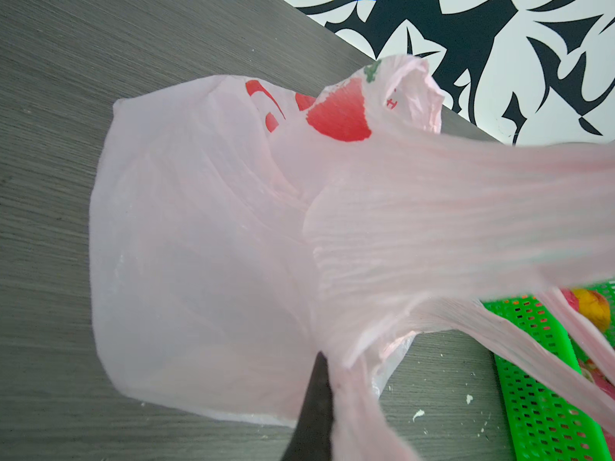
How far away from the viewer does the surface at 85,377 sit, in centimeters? 17.1 cm
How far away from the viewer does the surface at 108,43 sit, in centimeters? 26.5 cm
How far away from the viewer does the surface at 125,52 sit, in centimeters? 26.9 cm
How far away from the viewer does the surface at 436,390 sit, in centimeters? 26.3 cm
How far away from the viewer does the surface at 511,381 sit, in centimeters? 28.0 cm
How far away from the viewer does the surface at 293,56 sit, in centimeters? 38.5 cm
